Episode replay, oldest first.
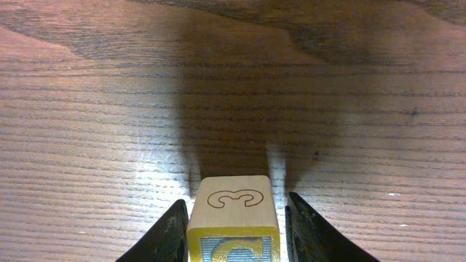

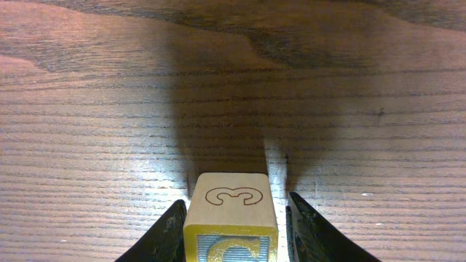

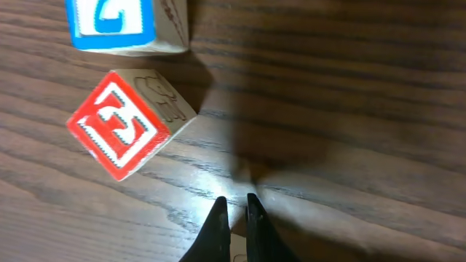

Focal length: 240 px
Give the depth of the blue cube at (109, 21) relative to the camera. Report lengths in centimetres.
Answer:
7.4
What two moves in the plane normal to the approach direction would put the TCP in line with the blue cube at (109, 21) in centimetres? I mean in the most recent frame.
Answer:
left 3.8, up 7.2
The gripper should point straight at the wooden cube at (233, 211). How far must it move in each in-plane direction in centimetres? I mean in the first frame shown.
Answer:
right 0.1, up 1.4
